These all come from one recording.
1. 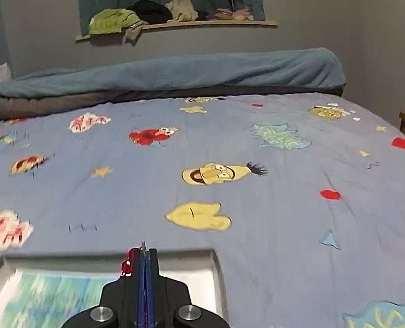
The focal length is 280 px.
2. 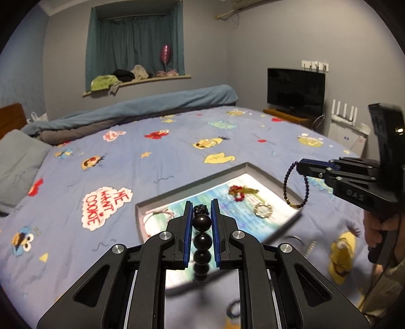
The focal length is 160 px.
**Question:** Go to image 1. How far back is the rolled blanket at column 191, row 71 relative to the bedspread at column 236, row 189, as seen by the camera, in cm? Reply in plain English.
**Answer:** by 61.3 cm

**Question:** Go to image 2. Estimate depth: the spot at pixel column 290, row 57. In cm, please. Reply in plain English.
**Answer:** Around 123.0 cm.

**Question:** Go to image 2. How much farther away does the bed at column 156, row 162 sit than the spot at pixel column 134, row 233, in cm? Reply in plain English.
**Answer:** Depth difference is 23.8 cm.

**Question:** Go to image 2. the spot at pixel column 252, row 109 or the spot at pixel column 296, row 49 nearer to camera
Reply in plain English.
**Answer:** The spot at pixel column 296, row 49 is the nearer one.

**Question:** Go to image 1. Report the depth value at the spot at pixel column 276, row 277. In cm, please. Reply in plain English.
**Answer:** Its depth is about 30.0 cm.

